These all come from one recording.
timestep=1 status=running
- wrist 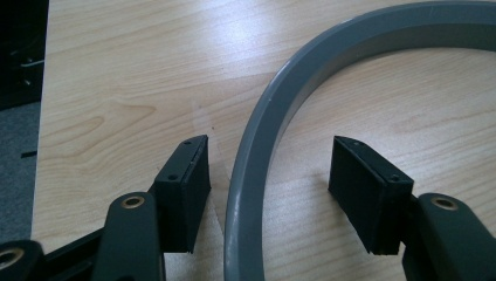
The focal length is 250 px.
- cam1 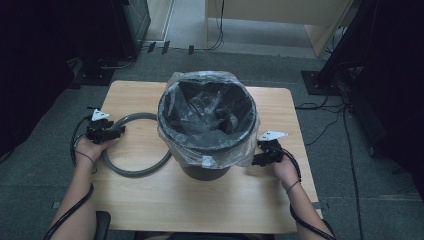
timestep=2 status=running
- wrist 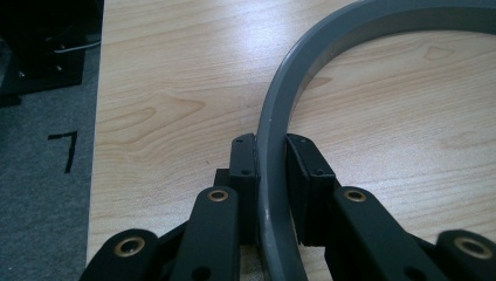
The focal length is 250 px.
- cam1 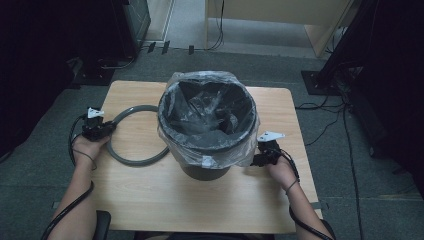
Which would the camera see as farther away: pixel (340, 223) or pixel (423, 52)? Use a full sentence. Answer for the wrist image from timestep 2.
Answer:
Seen from the camera, of pixel (340, 223) and pixel (423, 52) the further one is pixel (423, 52).
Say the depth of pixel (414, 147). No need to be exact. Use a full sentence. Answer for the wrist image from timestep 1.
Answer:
Pixel (414, 147) appears at a camera distance of 5 in.
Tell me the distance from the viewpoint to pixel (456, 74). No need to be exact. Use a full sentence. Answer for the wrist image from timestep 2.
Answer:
The depth of pixel (456, 74) is 6 in.
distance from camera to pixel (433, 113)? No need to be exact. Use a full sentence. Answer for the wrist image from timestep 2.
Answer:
Pixel (433, 113) is at a depth of 5 in.
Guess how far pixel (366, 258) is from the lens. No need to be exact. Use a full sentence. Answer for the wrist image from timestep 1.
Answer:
The depth of pixel (366, 258) is 4 in.
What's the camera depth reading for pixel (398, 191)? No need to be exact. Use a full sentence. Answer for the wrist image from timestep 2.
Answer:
Pixel (398, 191) has a depth from the camera of 4 in.
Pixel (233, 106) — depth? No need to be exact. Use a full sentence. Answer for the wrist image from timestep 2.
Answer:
The estimated depth of pixel (233, 106) from the camera is 5 in.
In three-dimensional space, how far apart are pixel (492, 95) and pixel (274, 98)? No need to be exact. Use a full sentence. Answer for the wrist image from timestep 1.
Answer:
The Euclidean distance from pixel (492, 95) to pixel (274, 98) measures 5 in.
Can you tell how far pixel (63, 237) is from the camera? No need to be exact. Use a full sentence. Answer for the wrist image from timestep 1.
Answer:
Measured from the camera, pixel (63, 237) is 4 in away.
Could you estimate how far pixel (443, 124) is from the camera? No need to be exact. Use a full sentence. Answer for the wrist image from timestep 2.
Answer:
The depth of pixel (443, 124) is 5 in.
